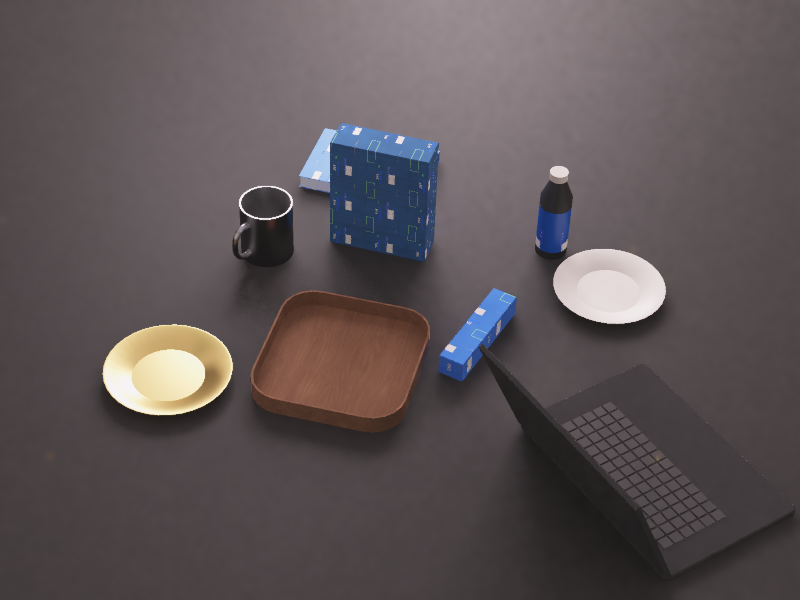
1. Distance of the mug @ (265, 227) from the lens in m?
roughly 2.7 m
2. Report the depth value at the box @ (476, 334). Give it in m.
roughly 2.6 m
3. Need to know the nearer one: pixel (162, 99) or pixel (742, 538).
pixel (742, 538)
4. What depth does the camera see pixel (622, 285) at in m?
roughly 2.8 m
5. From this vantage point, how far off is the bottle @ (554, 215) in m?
roughly 2.8 m
